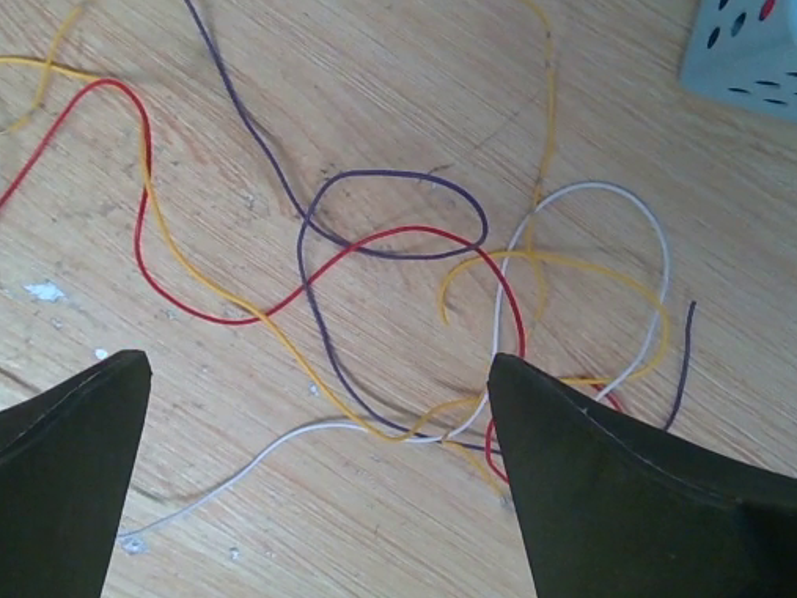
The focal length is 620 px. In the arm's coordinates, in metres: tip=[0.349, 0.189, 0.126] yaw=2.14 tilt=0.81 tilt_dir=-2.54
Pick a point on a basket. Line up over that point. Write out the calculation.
Basket: pixel (761, 54)
Going straight down, the gripper lands at: (338, 316)
Gap right in the picture ≈ 0.139 m
Gap up in the picture ≈ 0.091 m
Picture right, in the arm's axes = (cos(yaw), sin(yaw)) = (cos(2.14), sin(2.14)) = (-0.539, 0.842)
Picture up, in the arm's axes = (-sin(yaw), cos(yaw)) = (-0.842, -0.539)
Move = gap right * picture right + gap up * picture up = 0.139 * (-0.539, 0.842) + 0.091 * (-0.842, -0.539) = (-0.152, 0.068) m
Goal = tip + move = (0.349, 0.189) + (-0.152, 0.068) = (0.197, 0.257) m
Distance to move = sqrt((-0.152)^2 + 0.068^2) = 0.167 m
Lined up before the move (within 0.02 m)? 0.167 >= 0.02, so no
